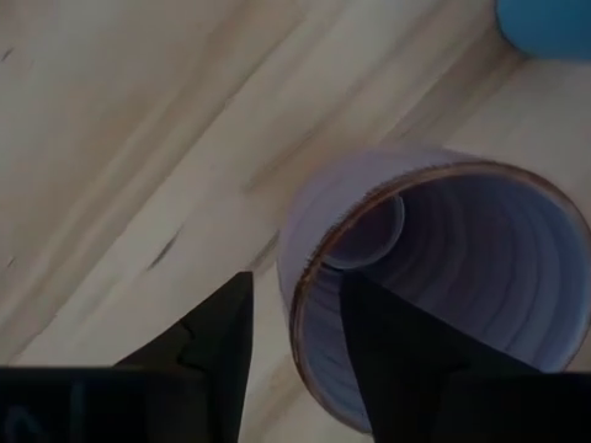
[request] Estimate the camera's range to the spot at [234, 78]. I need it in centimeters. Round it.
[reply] approx. 18 centimeters
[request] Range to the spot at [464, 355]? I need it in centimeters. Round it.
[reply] approx. 6 centimeters
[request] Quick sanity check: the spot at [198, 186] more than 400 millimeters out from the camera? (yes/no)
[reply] no
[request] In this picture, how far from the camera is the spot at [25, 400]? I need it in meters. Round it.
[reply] approx. 0.03 meters
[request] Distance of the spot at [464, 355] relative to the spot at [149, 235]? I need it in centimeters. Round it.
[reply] approx. 17 centimeters
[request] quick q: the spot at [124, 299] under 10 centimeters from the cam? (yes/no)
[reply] no
